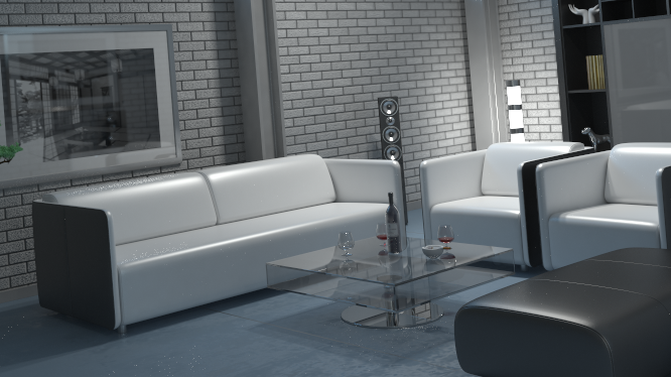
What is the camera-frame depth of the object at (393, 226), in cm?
469.3
